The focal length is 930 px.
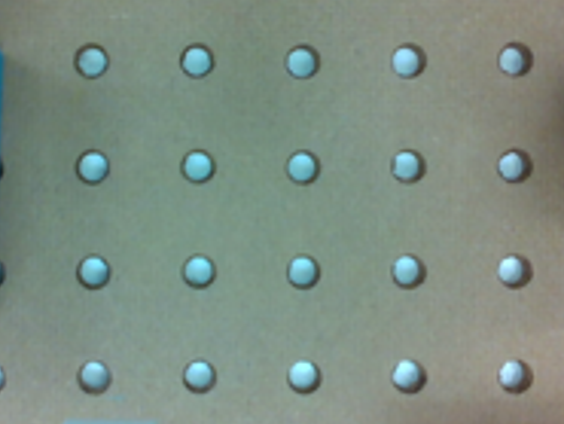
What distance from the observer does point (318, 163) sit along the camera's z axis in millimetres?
226

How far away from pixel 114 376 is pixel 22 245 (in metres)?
0.038

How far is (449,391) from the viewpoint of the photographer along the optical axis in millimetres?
231

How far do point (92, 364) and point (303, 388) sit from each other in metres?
0.052

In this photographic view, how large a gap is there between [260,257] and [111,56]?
0.060 metres

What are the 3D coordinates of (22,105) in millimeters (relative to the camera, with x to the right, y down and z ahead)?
(-62, -26, 219)

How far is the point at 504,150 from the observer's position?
23.1 centimetres

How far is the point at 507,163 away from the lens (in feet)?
0.764

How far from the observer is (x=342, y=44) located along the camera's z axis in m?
0.226

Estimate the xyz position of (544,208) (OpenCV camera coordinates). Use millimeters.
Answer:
(63, -1, 232)

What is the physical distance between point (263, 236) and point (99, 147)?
4.5 cm

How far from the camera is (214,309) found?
22.5cm

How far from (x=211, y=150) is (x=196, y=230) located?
1.9 cm

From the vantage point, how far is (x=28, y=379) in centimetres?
22.1

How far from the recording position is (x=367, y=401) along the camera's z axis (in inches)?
9.01

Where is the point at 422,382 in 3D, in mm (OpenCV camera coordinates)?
(34, 41, 231)

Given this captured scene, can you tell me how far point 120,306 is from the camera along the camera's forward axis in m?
0.222
